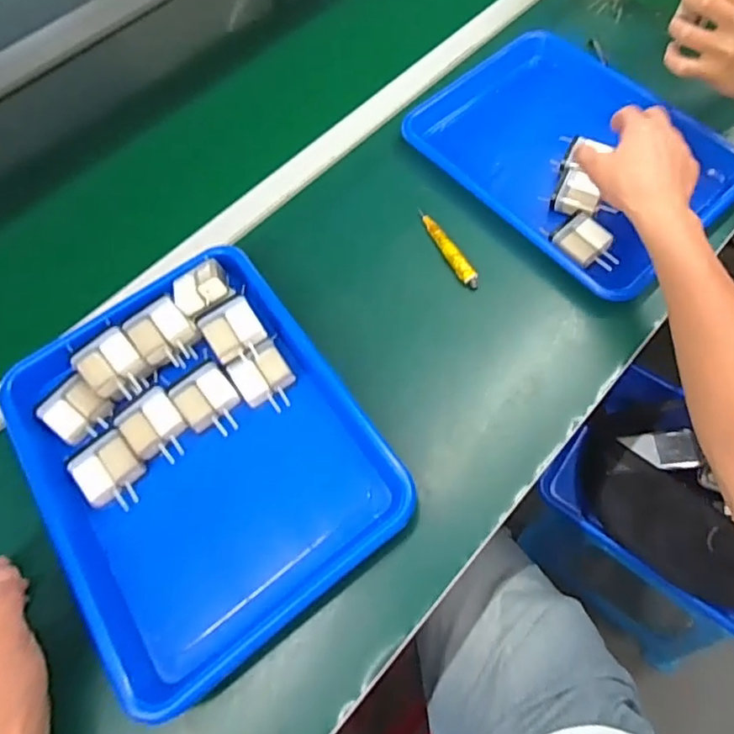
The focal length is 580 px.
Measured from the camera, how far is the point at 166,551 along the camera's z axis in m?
0.53

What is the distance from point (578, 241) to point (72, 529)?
515 millimetres

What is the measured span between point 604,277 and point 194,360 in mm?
401

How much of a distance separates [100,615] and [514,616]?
1.216 feet

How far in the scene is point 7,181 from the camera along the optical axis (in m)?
1.47

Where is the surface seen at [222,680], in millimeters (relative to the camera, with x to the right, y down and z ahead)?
(-98, 218, 466)

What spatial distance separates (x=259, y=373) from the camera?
0.54m

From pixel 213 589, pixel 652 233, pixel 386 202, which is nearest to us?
pixel 652 233

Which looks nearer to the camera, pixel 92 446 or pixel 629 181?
pixel 629 181

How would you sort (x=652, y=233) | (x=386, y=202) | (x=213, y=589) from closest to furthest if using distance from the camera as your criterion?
(x=652, y=233) → (x=213, y=589) → (x=386, y=202)

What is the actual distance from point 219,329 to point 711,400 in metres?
0.41

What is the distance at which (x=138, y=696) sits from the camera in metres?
0.47

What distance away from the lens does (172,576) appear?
1.704 ft

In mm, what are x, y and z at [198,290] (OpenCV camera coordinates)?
(-154, -76, 560)

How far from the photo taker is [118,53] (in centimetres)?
149.5

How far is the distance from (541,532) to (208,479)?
2.629 ft

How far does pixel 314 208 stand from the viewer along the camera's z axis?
0.64m

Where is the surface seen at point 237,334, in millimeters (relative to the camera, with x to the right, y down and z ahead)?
(-113, -34, 535)

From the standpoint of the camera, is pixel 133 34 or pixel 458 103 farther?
pixel 133 34

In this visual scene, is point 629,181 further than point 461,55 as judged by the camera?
No

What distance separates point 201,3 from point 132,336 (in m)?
1.49

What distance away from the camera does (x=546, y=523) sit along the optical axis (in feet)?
3.75

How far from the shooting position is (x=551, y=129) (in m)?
0.66
